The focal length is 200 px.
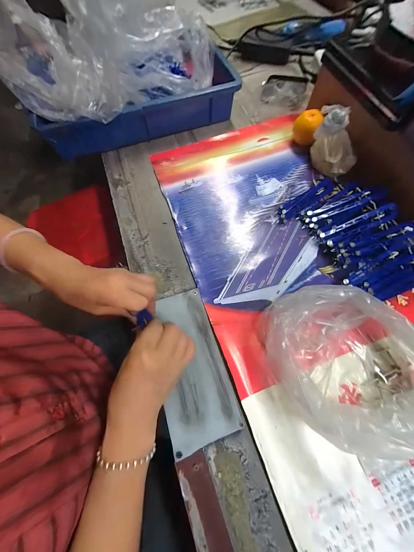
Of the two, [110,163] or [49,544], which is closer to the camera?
[49,544]

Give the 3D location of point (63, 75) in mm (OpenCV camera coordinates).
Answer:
(-220, -306, 300)

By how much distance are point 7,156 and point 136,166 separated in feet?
5.453

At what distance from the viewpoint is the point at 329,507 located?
224 millimetres

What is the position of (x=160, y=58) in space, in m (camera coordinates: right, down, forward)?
(-0.099, -0.464, 0.419)

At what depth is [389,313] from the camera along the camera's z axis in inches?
9.40

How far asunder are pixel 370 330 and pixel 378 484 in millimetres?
177

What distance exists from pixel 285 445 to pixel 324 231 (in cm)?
31.9

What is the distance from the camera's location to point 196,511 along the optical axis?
0.738 feet

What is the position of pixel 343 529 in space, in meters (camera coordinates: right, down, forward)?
(0.151, 0.280, 0.217)

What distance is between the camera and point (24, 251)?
260 mm

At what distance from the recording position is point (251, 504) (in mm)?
227

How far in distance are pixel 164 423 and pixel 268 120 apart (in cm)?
76.4

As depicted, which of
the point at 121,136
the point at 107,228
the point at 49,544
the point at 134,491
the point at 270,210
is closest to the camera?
the point at 49,544

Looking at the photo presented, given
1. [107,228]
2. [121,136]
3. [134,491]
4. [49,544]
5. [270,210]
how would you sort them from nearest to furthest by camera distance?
[49,544], [134,491], [270,210], [121,136], [107,228]

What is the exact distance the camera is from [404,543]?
21.3 cm

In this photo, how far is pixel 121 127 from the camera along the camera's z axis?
40.8 centimetres

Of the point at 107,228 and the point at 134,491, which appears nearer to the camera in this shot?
the point at 134,491

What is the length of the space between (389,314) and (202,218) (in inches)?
12.24

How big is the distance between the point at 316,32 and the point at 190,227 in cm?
66.7

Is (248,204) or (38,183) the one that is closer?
(248,204)

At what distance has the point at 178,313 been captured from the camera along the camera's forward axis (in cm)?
30.0

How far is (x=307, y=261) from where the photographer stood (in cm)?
33.9
